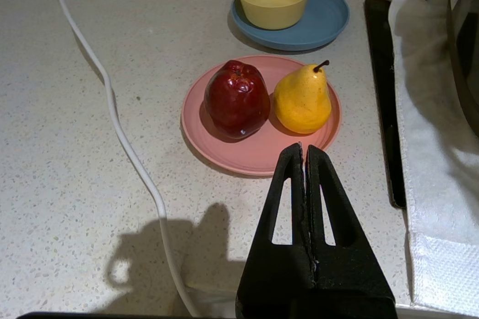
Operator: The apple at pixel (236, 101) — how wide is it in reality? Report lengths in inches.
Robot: 2.7 in
